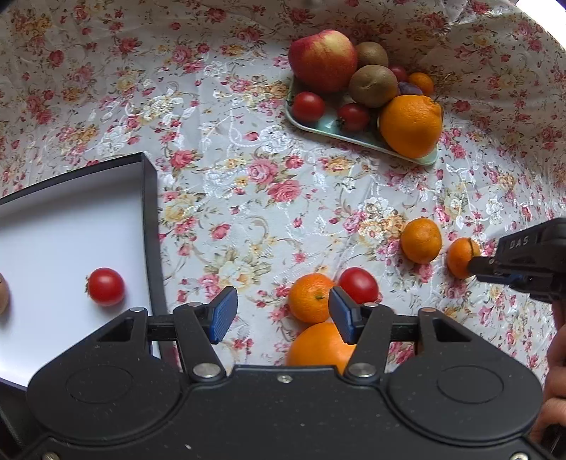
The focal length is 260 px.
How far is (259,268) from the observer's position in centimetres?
22.3

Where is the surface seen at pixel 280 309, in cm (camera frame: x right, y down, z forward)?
(-0.5, 6.6, 21.6)

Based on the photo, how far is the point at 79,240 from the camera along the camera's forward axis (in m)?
0.204

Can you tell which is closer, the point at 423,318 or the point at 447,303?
the point at 423,318

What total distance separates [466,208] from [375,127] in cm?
14.7

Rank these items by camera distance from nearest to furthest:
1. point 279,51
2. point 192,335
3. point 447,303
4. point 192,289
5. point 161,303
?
point 192,335
point 161,303
point 192,289
point 447,303
point 279,51

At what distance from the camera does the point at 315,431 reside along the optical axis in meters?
0.041

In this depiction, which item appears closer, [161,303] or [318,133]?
[161,303]

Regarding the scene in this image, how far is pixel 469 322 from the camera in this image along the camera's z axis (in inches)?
9.05

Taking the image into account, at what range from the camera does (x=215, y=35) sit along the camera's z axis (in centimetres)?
26.8

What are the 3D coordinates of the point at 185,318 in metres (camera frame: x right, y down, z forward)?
(-0.037, 0.032, 0.088)

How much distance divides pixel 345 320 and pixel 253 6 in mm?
360

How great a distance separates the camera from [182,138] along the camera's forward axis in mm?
247

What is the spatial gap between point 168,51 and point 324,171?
0.262m

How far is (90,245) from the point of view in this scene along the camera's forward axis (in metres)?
0.204

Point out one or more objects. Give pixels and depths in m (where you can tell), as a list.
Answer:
- large orange (410, 125): 0.217 m
- big orange (319, 348): 0.162 m
- green tray (329, 129): 0.263 m
- brown fruit (3, 293)
- small tangerine (309, 298): 0.193 m
- cherry tomato (359, 285): 0.204 m

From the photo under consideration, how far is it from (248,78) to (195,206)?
0.556 ft

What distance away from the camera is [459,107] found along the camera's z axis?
0.286 m
